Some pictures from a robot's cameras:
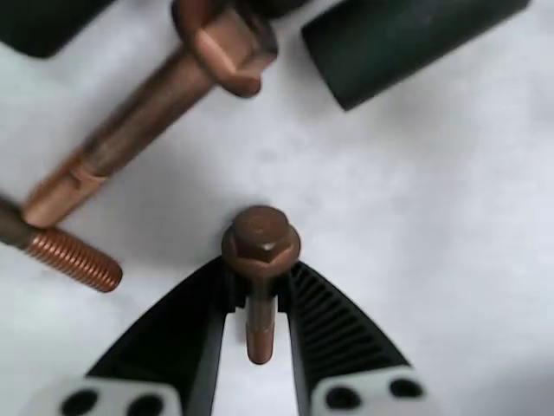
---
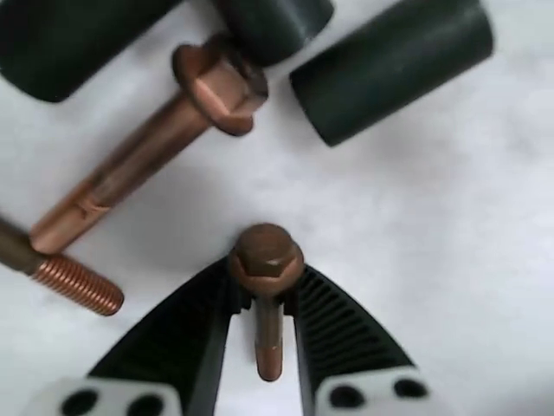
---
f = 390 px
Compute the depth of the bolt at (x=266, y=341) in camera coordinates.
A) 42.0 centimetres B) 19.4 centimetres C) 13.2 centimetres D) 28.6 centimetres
C
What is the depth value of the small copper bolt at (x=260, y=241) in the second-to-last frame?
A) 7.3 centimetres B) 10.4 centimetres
B
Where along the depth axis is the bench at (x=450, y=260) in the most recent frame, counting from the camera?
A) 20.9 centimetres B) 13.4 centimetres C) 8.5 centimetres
B
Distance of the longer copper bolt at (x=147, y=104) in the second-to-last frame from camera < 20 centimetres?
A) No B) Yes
B
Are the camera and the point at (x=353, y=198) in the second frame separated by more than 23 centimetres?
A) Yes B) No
B
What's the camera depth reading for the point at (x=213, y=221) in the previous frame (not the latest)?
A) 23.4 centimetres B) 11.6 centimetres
B
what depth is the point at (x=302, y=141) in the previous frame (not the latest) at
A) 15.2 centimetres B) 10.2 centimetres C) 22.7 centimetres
B
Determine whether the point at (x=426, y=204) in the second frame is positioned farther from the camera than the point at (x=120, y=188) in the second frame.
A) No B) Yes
B
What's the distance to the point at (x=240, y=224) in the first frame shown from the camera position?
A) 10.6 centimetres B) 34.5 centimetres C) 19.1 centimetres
A
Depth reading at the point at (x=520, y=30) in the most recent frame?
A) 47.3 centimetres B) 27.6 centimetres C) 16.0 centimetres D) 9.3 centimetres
D
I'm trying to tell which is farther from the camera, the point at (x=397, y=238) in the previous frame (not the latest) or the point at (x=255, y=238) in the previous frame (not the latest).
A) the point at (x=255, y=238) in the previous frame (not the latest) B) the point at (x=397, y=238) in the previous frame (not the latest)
B
